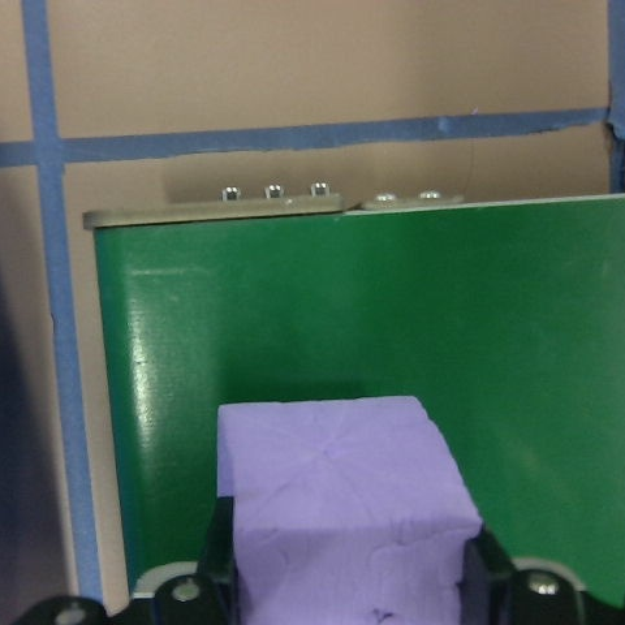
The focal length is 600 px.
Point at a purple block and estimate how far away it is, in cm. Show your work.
Location: (358, 517)
Edges: (236, 511), (477, 511)
Size in pixels = 477 - 236 = 241 px
Actual size: about 5.5 cm
Depth = focal length * actual size / size in pixels = 600 * 5.5 / 241 = 13.7 cm
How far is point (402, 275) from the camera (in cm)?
19.3
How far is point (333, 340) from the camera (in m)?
0.192
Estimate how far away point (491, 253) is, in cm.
19.4
